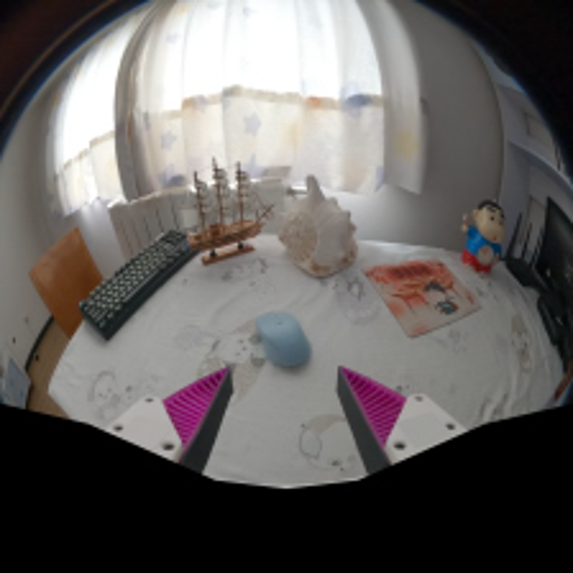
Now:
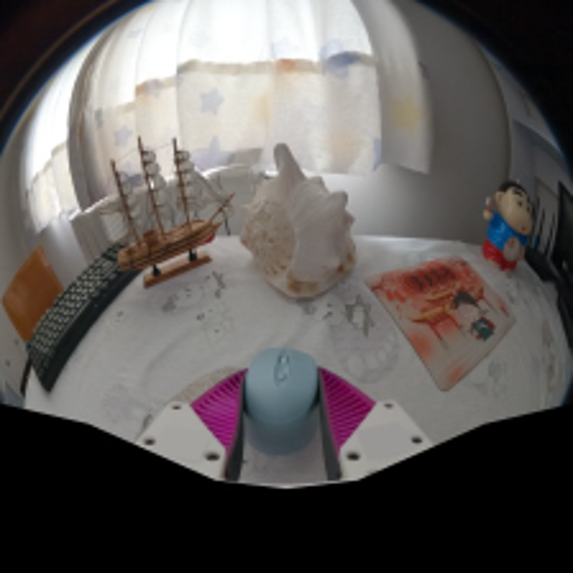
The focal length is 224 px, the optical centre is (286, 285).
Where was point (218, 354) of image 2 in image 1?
[266, 304]
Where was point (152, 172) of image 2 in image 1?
[223, 184]
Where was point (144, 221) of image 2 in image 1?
[212, 217]
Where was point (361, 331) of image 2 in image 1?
[356, 297]
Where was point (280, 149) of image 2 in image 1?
[310, 179]
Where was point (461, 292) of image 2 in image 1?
[433, 282]
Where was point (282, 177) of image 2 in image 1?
[310, 198]
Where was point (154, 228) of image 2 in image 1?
[217, 223]
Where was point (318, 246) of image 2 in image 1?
[331, 243]
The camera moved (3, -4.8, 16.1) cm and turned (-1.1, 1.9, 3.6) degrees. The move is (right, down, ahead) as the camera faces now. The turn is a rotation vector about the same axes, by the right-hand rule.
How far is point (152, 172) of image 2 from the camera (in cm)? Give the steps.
Same point in image 1: (223, 184)
Lens distortion: too large to triangulate
Depth ~ 23.7 cm
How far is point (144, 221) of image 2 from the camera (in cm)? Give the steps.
Same point in image 1: (212, 217)
Lens distortion: too large to triangulate
Depth ~ 27.1 cm
